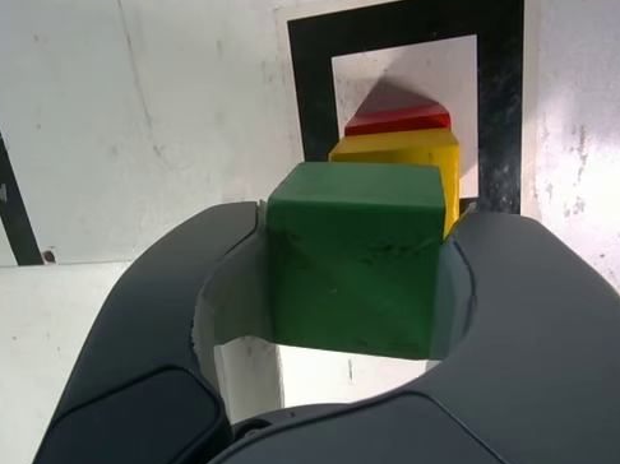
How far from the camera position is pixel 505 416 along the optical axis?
60 mm

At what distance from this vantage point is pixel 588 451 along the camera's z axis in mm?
55

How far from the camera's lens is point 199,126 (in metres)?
0.249

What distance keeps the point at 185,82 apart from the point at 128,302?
182 mm

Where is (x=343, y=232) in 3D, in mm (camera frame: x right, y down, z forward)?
(7, 0, 104)

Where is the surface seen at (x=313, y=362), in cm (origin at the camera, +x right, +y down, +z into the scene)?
(0.2, 7.4, 28.1)

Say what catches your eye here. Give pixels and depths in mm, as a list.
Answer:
- green block (356, 255): 105 mm

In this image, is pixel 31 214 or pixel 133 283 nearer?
pixel 133 283

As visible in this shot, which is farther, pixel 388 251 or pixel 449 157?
pixel 449 157

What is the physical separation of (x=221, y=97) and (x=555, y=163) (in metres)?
0.156

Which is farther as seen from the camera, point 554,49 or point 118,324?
point 554,49

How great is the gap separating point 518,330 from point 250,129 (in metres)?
0.194

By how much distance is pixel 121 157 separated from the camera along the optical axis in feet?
0.858

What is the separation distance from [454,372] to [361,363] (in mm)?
218

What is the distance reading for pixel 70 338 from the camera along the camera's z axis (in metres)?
0.307

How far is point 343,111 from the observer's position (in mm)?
236

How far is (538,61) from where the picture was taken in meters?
0.218

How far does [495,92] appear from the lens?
22.4 centimetres
